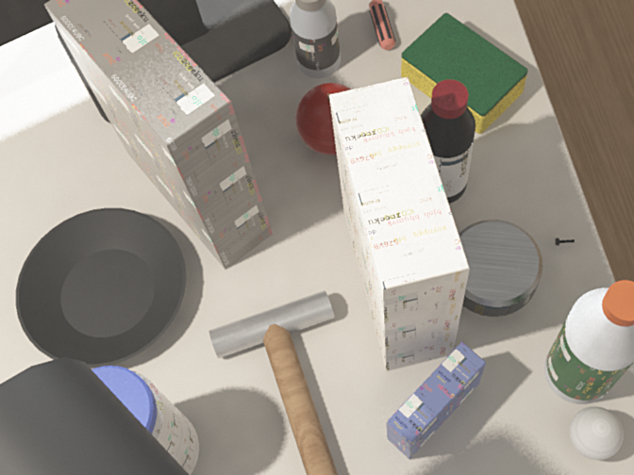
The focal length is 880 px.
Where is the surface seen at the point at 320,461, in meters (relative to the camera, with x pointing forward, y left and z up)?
(0.729, -0.003, -0.186)

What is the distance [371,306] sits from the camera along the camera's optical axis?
2.542 feet

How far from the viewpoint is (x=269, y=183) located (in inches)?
34.26

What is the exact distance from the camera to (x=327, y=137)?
0.829 metres

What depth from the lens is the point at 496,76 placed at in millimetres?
853

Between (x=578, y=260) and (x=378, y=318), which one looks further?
(x=578, y=260)

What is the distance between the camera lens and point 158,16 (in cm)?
88.2

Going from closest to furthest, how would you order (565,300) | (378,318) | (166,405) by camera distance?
(166,405) → (378,318) → (565,300)

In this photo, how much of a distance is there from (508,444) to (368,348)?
0.484ft

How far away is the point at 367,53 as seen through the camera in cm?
92.5

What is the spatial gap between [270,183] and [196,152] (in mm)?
219

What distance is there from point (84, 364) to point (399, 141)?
301 millimetres

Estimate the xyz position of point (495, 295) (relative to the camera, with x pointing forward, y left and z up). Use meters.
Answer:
(0.766, -0.157, -0.051)

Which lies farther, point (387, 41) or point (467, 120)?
point (387, 41)

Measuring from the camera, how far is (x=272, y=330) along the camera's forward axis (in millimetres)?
780

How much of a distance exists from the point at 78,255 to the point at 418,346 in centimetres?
33.9

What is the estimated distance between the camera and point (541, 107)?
2.888ft
